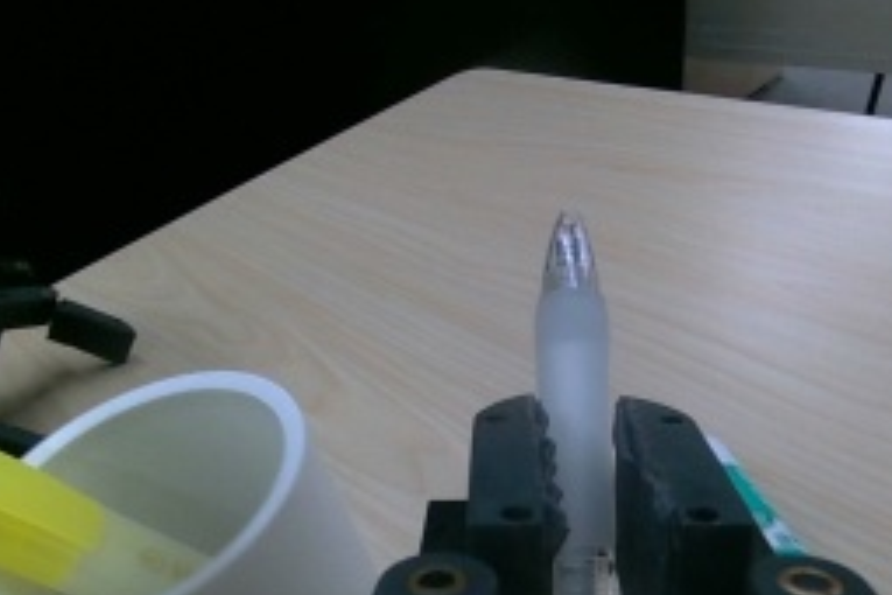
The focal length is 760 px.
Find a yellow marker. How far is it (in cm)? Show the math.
Pixel: (33, 516)
Edge pixels: (20, 580), (66, 482)
Apparent span = sqrt((66 - 20)^2 + (580 - 482)^2) = 108 px
Actual span: about 2.5 cm
Distance = focal length * actual span / apparent span = 760 * 2.5 / 108 = 17.6 cm
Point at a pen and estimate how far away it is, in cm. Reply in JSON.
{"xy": [571, 372], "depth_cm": 10.7}
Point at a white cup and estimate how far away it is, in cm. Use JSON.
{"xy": [229, 575], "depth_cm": 15.7}
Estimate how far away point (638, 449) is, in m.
0.09
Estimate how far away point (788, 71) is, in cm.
221.8
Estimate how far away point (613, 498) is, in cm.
9.7
